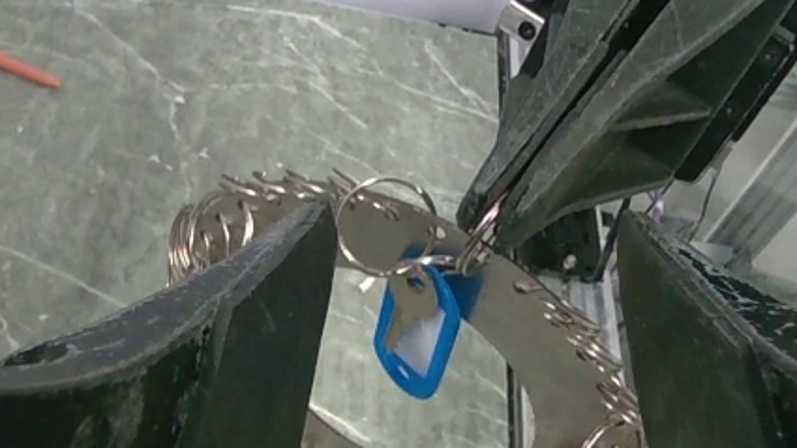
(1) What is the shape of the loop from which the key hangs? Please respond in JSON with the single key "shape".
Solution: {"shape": "circular ring"}
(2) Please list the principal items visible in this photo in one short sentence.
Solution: The photo shows dark gripper fingers, a curved metal plate with many metal rings, a key with a blue-framed tag, and a marbled surface.
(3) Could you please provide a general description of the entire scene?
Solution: A curved metal plate carrying numerous metal rings is seen above a greenish-grey marbled surface, with a key and a blue-framed tag hanging near its middle. Dark gripper fingers frame the lower left and right of the view, while another dark gripper reaches in from the upper right towards the rings. The tip of an orange-red object is visible at the left edge.
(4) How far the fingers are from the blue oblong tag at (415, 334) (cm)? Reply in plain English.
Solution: The blue oblong tag at (415, 334) sits 4.2cm from the gripper's fingertips.
